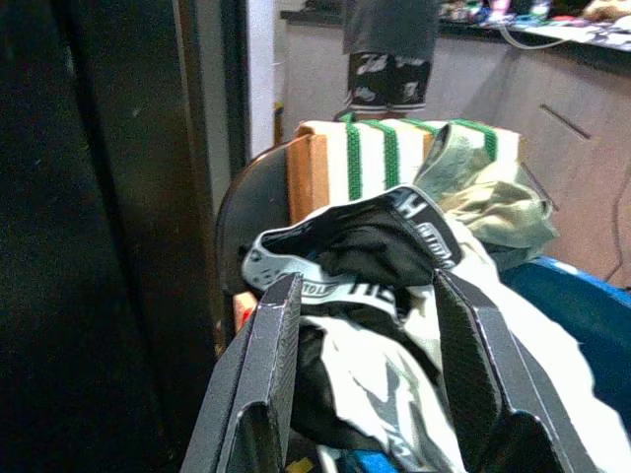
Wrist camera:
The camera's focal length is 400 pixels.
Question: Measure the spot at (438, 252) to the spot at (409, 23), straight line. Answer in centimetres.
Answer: 103.7 centimetres

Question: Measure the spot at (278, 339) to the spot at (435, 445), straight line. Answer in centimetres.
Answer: 19.2 centimetres

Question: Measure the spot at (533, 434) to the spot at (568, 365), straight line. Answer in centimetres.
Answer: 25.6 centimetres

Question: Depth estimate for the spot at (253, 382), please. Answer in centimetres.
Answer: 7.1 centimetres

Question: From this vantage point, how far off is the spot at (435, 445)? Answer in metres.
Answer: 0.227 metres

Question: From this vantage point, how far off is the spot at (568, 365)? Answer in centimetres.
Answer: 27.6 centimetres

